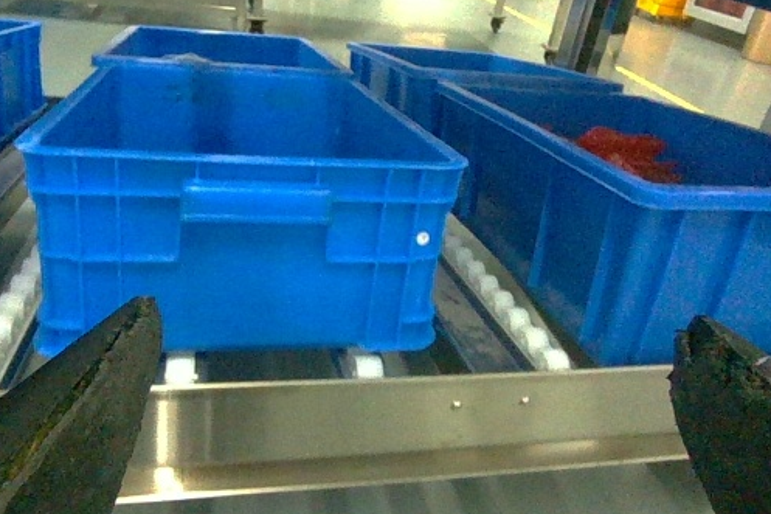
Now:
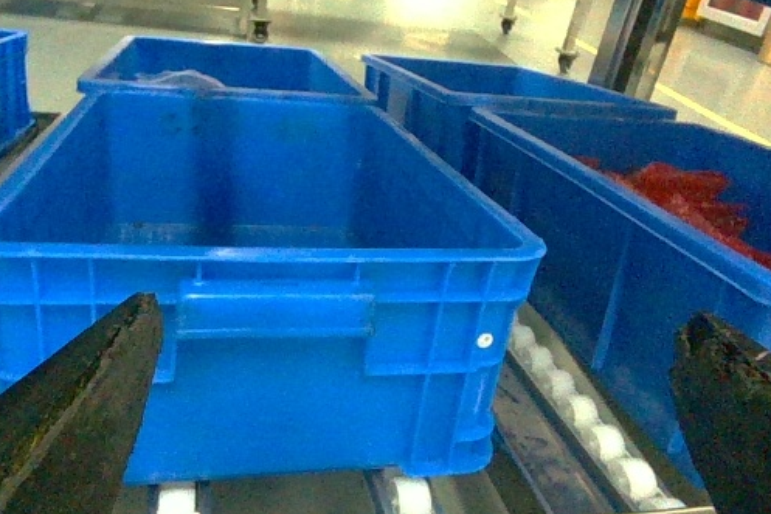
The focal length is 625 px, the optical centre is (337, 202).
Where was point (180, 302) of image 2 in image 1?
[183, 193]
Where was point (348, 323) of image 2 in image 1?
[311, 213]
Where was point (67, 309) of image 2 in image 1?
[98, 199]
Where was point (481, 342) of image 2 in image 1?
[420, 239]
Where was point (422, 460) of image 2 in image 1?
[375, 337]
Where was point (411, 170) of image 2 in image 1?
[377, 124]
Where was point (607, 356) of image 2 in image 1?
[540, 276]
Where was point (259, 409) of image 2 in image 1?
[245, 289]
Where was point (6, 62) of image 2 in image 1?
[23, 48]
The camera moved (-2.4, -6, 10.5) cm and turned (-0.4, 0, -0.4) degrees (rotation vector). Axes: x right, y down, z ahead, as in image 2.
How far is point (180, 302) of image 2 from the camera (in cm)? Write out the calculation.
Same point in image 1: (183, 193)
Lens distortion: small
Without the rotation = (183, 193) rotated by (0.4, 0, 0.4) degrees = (183, 188)
Shift in y = 188 - 302 = -114 px
Pixels from centre = 188 - 202 = -14 px
Depth = (focal length · move down - pixels from centre · move ahead) / shift = (625 · (-6) - (-14) · 10.5) / (-114) = (-3750 - (-147)) / (-114) = -3603 / (-114) = 31.6 cm
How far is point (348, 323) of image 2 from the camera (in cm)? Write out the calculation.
Same point in image 1: (311, 213)
Lens distortion: small
Without the rotation = (311, 213) rotated by (0.4, 0, 0.4) degrees = (311, 208)
Shift in y = 208 - 323 = -115 px
Pixels from centre = 208 - 202 = 6 px
Depth = (focal length · move down - pixels from centre · move ahead) / shift = (625 · (-6) - 6 · 10.5) / (-115) = (-3750 - 63) / (-115) = -3813 / (-115) = 33.2 cm
